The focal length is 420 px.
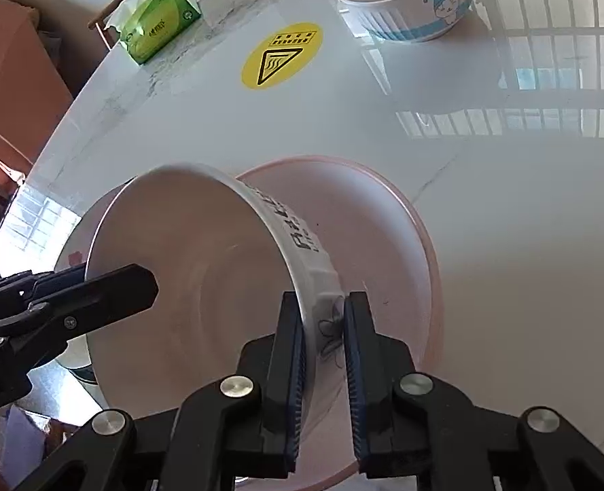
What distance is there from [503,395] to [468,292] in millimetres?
59

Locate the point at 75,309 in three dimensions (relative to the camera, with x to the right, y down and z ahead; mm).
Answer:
(-85, 26, 140)

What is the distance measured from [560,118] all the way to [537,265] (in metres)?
0.100

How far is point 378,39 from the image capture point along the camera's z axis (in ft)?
1.104

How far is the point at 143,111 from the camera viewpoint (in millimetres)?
528

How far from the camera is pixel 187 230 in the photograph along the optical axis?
0.573ft

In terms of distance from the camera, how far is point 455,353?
199 mm

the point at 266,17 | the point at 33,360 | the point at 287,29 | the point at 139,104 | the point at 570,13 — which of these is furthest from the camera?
the point at 139,104

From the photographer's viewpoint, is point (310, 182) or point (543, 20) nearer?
point (310, 182)

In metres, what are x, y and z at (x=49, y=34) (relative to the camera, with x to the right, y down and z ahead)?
(-1.607, -1.251, 2.010)

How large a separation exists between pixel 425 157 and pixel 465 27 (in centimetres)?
13.4

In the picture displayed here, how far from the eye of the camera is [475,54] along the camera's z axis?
0.893 feet

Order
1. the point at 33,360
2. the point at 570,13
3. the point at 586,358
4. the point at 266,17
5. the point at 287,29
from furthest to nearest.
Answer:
1. the point at 266,17
2. the point at 287,29
3. the point at 570,13
4. the point at 586,358
5. the point at 33,360

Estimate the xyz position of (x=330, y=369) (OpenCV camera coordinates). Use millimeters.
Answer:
(8, 36, 116)

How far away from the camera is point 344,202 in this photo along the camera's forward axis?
18.3cm

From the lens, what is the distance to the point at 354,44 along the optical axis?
0.350 metres

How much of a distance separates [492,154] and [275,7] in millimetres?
376

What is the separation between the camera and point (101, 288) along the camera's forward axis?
0.152 m

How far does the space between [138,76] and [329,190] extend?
1.862 ft

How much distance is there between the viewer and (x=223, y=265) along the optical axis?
0.603 ft

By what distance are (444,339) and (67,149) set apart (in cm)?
69.6

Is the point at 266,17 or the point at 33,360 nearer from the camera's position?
the point at 33,360

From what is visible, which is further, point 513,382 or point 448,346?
point 448,346
